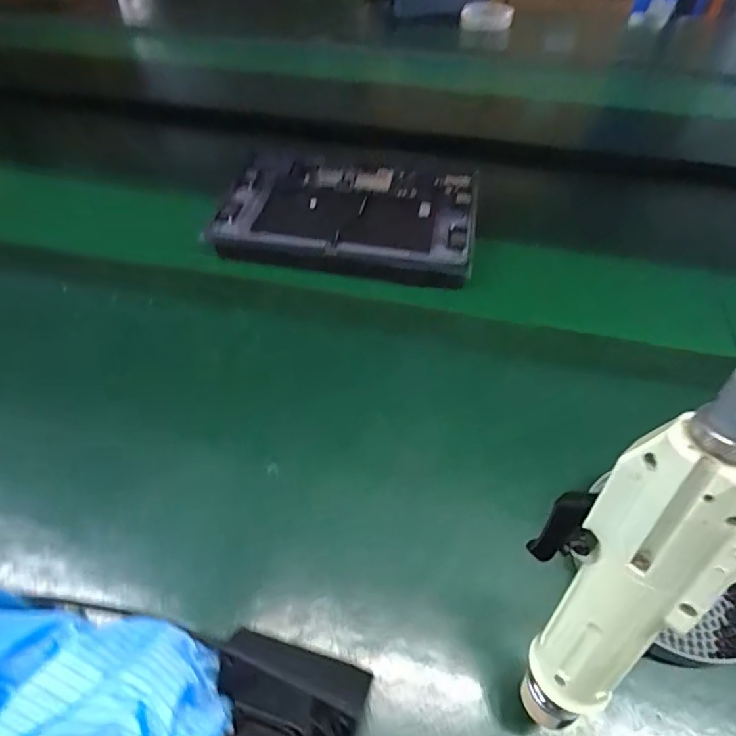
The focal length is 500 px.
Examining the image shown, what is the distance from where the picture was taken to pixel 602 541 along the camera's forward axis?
6.91 inches

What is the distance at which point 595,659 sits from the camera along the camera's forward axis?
0.635 ft

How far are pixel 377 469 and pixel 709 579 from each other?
0.459 metres

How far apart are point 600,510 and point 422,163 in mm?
498

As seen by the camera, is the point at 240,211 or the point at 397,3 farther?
the point at 397,3

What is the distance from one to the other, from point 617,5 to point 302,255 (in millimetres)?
1258

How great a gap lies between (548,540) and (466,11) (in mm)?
1039

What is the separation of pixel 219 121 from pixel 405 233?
37.5 cm

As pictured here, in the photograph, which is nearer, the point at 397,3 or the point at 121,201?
the point at 121,201

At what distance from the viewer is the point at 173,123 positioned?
0.743 meters

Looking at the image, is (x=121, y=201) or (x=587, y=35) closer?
(x=121, y=201)

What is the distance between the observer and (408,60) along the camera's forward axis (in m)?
0.805

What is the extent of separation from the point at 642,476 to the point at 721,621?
0.664ft

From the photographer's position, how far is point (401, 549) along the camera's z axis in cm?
62.2

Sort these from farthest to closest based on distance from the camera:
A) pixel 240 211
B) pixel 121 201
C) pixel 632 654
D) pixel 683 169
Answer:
pixel 121 201 > pixel 683 169 > pixel 240 211 > pixel 632 654

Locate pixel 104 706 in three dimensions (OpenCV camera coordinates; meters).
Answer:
(-0.099, 0.127, 0.188)

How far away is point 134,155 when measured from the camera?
813 mm

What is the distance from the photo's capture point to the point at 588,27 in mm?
1251

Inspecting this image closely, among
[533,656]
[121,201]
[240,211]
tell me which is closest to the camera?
[533,656]

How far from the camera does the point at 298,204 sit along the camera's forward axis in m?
0.527

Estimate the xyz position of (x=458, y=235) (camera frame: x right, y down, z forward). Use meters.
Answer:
(0.087, -0.127, 0.480)

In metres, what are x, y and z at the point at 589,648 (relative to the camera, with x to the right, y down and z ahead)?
(0.084, 0.106, 0.190)

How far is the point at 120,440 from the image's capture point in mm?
600
